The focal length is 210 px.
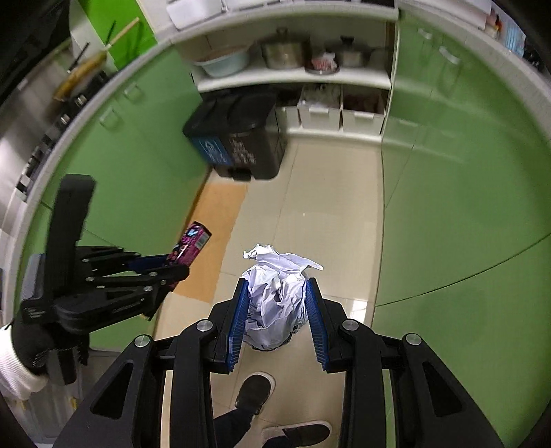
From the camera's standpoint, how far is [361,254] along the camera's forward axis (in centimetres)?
82.1

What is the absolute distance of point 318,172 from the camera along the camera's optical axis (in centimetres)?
101.9

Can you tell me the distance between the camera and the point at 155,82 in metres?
0.585

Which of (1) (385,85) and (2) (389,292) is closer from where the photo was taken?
(2) (389,292)

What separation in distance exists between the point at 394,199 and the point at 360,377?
0.757 metres

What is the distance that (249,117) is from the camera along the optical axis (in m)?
0.749

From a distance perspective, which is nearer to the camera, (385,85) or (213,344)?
(213,344)

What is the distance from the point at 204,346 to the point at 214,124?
0.893 metres

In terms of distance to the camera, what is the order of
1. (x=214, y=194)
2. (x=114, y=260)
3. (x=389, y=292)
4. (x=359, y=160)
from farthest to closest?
(x=214, y=194), (x=359, y=160), (x=389, y=292), (x=114, y=260)

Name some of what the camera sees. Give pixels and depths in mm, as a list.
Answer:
- black two-part pedal bin [238, 138]: 785 mm
- patterned box [191, 243]: 214 mm

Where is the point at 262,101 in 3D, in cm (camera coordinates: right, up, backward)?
(-6.6, 56.7, -78.0)

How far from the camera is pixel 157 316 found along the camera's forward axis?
885 mm

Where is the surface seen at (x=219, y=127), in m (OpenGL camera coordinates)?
(-0.235, 0.430, -0.757)

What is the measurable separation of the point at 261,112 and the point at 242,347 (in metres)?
0.958

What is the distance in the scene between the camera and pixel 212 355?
64mm

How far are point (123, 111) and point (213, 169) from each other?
688 millimetres

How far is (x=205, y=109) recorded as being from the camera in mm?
841

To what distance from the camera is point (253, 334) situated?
0.118 meters
